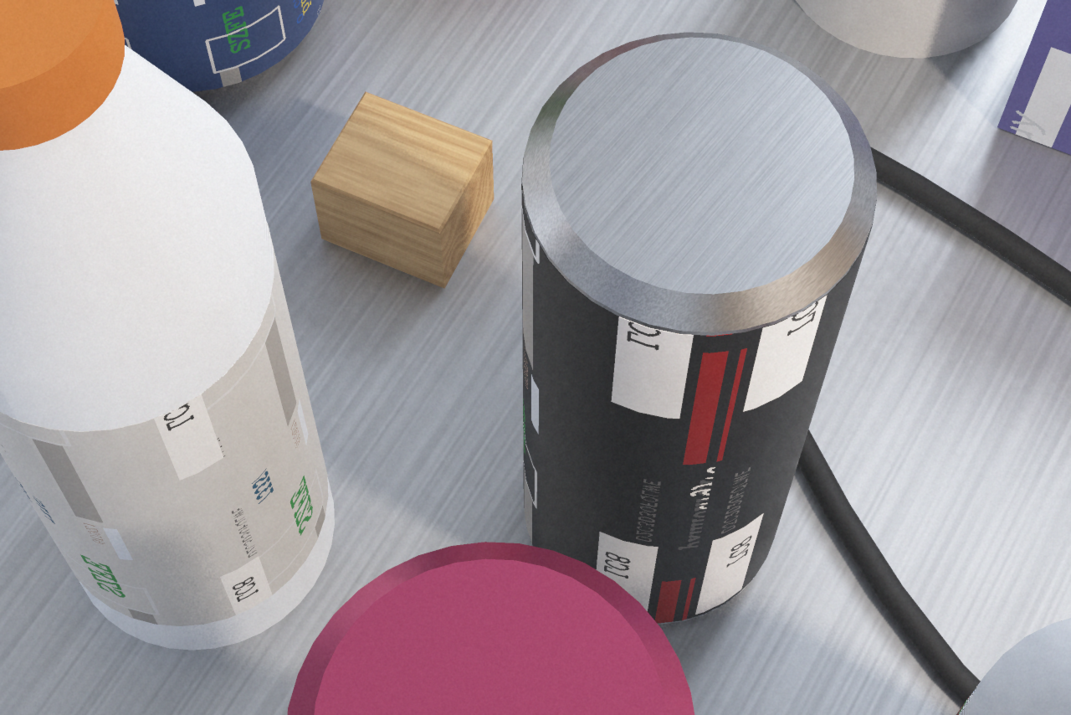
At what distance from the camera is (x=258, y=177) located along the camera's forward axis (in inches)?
17.01

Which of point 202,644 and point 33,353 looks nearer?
point 33,353

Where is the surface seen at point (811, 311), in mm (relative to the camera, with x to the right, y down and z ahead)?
(40, -7, 272)

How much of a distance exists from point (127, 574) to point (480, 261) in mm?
118

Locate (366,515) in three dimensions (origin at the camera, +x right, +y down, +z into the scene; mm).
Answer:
(-36, 33, 394)

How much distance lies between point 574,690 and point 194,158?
0.309ft

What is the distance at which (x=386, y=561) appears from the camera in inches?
15.31

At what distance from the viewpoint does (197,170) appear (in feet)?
0.881

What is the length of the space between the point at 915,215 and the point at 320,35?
5.84 inches

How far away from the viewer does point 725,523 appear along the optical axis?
33.5 centimetres

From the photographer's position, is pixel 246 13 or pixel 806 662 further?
pixel 246 13

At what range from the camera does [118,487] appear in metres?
0.306

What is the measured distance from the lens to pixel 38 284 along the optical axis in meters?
0.259

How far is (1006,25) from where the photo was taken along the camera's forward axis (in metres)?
0.453

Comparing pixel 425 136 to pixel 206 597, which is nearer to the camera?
pixel 206 597

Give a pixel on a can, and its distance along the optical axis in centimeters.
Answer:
[682, 306], 26.5 centimeters

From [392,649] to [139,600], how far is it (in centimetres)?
12.8

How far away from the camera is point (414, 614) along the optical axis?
243 millimetres
